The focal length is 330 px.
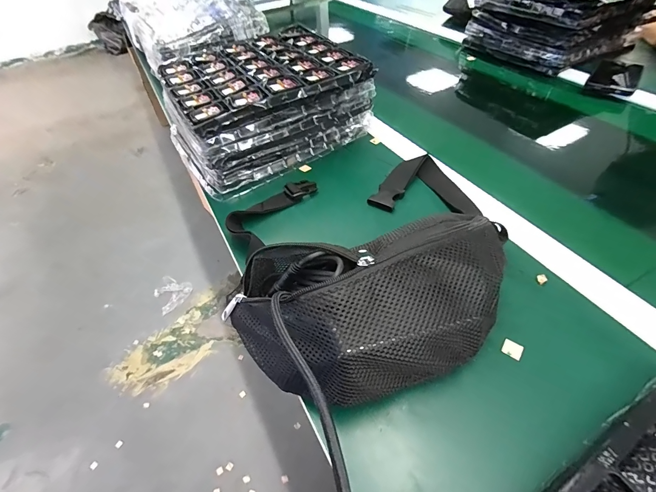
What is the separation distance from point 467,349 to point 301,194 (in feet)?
0.969

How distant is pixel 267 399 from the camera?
3.128 ft

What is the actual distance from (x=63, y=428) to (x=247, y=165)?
102.7cm

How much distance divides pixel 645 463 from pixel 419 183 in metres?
0.349

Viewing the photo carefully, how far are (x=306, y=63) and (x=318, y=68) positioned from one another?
28 millimetres

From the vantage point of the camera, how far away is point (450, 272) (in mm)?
268

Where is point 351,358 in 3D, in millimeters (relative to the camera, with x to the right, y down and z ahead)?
(17, 83, 241)

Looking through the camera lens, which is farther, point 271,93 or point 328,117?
point 328,117

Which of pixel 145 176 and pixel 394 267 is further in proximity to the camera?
pixel 145 176

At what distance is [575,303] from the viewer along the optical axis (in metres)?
0.332

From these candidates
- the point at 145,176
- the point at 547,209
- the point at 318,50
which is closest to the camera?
the point at 318,50

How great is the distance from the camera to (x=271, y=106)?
439 mm

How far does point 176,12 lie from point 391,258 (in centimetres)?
78.9

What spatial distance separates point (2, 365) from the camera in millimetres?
1096

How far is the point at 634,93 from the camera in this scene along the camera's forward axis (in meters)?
0.587

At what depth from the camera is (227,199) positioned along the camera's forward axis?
1.634ft

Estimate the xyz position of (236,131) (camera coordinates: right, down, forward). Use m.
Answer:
(-0.123, -0.153, 0.440)

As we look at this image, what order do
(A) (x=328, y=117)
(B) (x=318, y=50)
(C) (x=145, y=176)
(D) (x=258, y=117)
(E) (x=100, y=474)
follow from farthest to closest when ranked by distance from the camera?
(C) (x=145, y=176)
(E) (x=100, y=474)
(B) (x=318, y=50)
(A) (x=328, y=117)
(D) (x=258, y=117)

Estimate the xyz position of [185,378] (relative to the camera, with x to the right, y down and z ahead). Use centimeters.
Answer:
(-44.4, 41.5, 102.5)

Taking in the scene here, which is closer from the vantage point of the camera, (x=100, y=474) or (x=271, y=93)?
(x=271, y=93)

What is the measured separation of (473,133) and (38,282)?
66.55 inches

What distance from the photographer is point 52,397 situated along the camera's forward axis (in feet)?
3.507

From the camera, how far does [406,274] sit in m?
0.257
